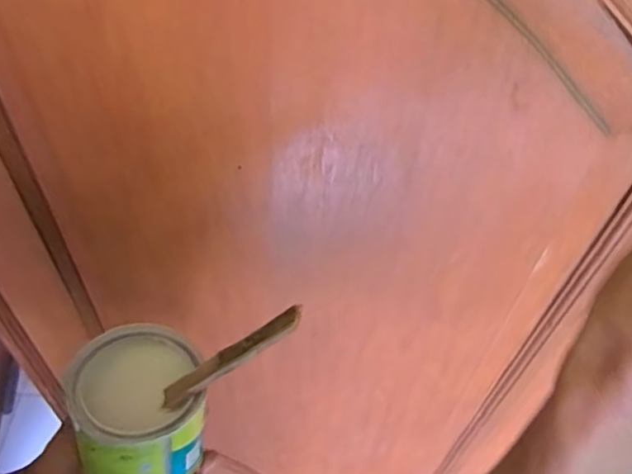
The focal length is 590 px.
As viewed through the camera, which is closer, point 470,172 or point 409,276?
point 470,172

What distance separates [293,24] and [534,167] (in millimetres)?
199

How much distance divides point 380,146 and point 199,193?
0.149 metres

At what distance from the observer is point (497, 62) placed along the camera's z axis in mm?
365

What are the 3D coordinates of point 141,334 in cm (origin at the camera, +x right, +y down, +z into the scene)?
(-14.5, 8.1, 49.5)

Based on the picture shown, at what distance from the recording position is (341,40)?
0.360 metres

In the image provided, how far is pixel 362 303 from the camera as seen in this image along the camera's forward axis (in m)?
0.585

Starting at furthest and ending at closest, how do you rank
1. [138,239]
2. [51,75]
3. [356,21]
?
1. [138,239]
2. [51,75]
3. [356,21]

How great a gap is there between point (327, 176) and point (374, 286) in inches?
5.78

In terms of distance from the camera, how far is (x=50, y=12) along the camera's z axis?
1.240 ft

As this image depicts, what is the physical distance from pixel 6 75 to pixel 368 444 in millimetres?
698

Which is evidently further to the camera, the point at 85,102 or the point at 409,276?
the point at 409,276

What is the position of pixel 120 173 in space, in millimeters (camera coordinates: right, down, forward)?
(-156, -50, 473)

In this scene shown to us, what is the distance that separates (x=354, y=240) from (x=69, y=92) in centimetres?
25.1

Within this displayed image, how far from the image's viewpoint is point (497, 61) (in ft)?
1.197

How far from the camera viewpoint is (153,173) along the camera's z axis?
0.465 meters

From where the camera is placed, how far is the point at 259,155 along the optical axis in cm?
44.3

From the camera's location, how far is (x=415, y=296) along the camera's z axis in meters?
0.569

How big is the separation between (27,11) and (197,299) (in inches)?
11.73

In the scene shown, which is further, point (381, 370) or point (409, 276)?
point (381, 370)

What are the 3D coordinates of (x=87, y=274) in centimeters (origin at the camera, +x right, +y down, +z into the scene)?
(-22.8, 3.8, 59.6)

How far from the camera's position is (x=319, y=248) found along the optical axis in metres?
0.525

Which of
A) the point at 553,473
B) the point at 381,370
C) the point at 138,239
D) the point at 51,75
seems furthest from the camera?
the point at 381,370
